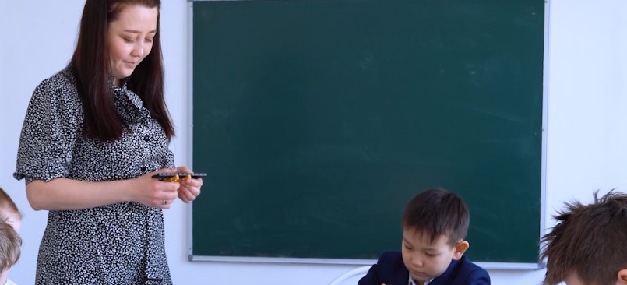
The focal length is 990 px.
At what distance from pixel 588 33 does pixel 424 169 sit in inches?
31.1

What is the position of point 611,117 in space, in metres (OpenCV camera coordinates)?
(1.12, -0.09, 3.85)

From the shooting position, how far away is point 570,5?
3867 mm

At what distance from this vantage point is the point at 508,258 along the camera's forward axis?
3875 mm

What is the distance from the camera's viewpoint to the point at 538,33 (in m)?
3.86

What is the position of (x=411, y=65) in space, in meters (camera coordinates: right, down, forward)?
(0.38, -0.30, 3.90)

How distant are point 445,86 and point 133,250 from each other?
1921 millimetres

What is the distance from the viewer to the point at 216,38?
3984 mm

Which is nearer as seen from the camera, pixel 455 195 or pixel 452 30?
pixel 455 195

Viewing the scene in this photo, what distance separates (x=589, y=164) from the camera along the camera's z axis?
12.6 feet

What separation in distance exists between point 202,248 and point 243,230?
0.61 feet

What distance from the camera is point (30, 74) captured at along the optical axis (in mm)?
4140

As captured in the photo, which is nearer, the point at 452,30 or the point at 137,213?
the point at 137,213

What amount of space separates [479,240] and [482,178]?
0.24m

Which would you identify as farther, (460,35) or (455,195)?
(460,35)

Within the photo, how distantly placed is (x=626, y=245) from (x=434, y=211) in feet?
2.93

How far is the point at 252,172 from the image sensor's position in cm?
396

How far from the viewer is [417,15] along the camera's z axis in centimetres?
391

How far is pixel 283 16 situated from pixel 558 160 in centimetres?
120

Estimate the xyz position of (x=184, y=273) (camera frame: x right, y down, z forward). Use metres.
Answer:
(-0.53, 0.54, 4.03)

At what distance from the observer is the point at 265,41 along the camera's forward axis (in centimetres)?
395
